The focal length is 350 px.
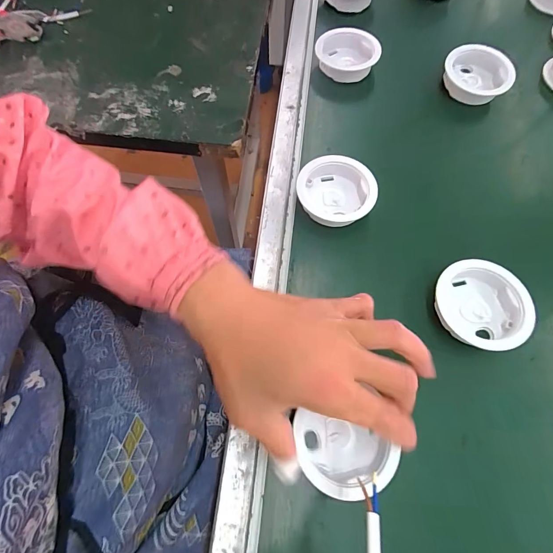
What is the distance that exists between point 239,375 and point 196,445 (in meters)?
0.229

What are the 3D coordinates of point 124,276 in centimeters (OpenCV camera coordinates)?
(-9.6, -0.1, 21.6)

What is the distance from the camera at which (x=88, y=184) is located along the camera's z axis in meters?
0.244

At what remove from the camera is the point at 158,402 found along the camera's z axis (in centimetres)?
35.1

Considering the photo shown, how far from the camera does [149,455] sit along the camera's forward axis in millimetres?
326

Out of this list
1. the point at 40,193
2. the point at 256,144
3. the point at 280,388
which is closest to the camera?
the point at 280,388

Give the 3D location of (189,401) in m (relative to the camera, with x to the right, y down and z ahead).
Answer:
(-0.094, 0.131, 0.383)

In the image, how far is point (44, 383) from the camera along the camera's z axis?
25.4cm

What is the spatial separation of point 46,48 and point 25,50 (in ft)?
0.084

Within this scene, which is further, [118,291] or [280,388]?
[118,291]

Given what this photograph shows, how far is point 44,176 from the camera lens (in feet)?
0.772

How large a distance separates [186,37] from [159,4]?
0.082 metres

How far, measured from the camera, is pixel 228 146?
1.303ft

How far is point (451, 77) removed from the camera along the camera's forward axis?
0.376 m

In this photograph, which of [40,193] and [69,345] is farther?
[69,345]

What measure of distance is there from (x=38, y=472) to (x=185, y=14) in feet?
1.799

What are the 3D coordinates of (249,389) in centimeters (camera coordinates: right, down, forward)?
(-1.7, 6.6, 21.5)

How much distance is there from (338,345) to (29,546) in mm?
247

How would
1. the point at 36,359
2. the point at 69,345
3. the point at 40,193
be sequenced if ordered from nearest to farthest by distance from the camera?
the point at 40,193
the point at 36,359
the point at 69,345

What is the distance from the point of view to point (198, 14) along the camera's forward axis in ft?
1.502

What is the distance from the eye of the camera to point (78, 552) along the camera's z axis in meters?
0.301

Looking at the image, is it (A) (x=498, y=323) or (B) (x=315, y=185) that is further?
(B) (x=315, y=185)

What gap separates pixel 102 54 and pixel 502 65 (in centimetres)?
49.5
